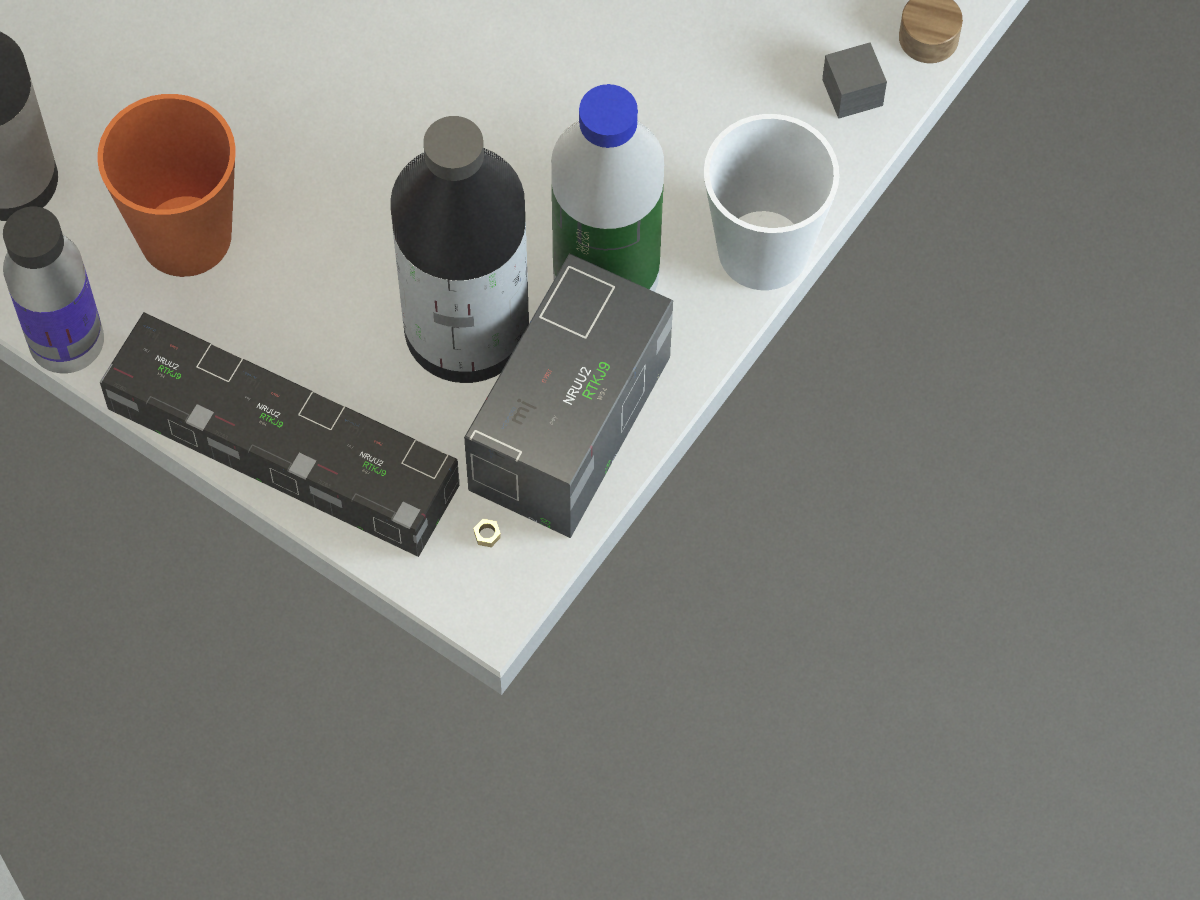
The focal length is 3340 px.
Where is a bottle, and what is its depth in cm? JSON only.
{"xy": [608, 189], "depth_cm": 173.6}
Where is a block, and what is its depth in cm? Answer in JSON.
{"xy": [854, 80], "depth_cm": 189.4}
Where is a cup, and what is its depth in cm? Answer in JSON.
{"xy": [172, 173], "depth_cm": 186.8}
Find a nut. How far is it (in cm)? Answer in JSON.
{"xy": [487, 525], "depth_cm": 180.7}
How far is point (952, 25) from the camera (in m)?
1.915
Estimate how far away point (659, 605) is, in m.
2.599
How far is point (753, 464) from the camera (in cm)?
264.8
